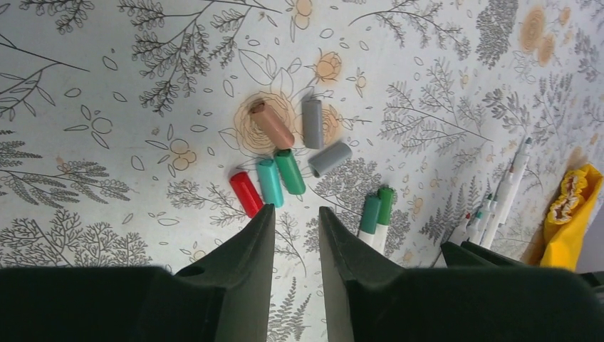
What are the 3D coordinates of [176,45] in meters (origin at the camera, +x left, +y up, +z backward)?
(0.063, 0.064, -0.150)

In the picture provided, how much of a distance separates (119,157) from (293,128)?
99mm

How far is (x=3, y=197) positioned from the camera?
0.446 feet

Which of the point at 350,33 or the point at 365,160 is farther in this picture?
the point at 365,160

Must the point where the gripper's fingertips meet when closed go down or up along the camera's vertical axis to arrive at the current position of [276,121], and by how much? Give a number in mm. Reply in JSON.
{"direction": "up", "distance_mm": 50}

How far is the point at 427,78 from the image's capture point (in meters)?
0.244

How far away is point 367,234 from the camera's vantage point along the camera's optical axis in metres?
0.257

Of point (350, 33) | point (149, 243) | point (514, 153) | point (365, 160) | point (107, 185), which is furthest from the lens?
point (514, 153)

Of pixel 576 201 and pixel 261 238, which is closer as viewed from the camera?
pixel 261 238

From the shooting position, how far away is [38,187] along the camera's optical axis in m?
0.141

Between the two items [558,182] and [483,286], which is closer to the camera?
[483,286]

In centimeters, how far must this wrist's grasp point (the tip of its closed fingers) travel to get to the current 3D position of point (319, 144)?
6.3

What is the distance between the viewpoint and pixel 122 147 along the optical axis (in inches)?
6.02

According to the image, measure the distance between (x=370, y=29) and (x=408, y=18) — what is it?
3.5 centimetres

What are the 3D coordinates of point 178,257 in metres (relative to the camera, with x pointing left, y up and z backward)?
(0.077, -0.051, -0.187)

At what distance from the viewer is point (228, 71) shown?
0.546ft

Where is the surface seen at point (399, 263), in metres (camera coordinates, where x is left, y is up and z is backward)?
(-0.096, -0.090, -0.308)

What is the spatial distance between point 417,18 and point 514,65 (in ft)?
0.483

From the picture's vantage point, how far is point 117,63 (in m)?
0.141

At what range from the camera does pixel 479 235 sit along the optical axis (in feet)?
1.143

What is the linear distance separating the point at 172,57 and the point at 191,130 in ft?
0.125

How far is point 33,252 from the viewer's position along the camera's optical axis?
0.148m

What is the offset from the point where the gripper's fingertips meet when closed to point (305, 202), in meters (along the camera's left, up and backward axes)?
(-0.003, -0.002, -0.073)

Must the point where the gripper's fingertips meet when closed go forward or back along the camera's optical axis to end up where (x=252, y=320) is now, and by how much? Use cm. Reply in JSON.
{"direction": "back", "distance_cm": 7.2}

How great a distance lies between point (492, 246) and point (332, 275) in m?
0.409

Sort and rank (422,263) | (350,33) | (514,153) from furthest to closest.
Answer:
(514,153)
(422,263)
(350,33)

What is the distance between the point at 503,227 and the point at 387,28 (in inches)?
13.09
